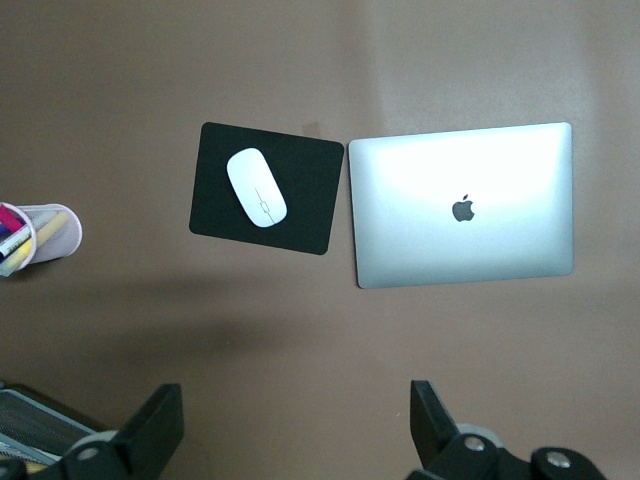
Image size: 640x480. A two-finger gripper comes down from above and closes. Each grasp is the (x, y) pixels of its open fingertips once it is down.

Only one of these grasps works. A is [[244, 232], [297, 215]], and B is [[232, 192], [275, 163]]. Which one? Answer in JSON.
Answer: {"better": "B", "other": "slips"}

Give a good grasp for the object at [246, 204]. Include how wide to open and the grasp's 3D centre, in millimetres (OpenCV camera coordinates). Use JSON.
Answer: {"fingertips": [[235, 200], [282, 177]], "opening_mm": 76, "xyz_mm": [-91, -78, 549]}

